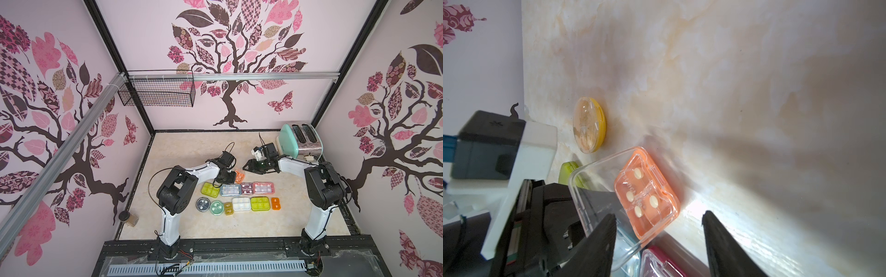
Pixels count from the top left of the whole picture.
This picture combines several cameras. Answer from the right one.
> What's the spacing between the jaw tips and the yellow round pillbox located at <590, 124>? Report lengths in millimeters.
170
